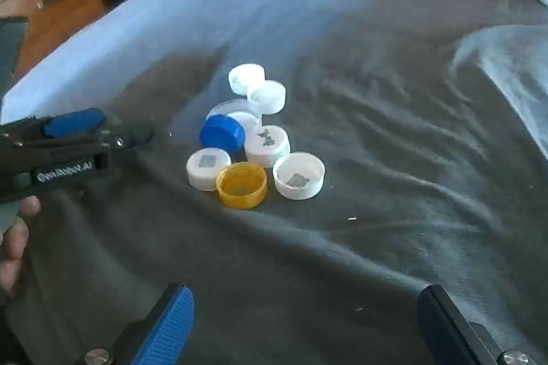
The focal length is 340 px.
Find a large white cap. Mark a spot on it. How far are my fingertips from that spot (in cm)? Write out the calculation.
Where the fingertips would meet: pixel (306, 289), depth ≈ 12.9 cm
Large white cap: pixel (267, 144), depth ≈ 21.8 cm
Forward = object depth - fingertip depth = 21.8 - 12.9 = 8.9 cm
Right of the fingertips ≈ -2.4 cm
Down from the fingertips ≈ -6.9 cm
Distance = √(forward² + right² + down²) = √(8.9² + (-2.4)² + (-6.9)²) = 11.5 cm
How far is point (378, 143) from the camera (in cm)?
23.1
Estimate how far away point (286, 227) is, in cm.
18.9
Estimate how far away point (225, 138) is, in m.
0.22
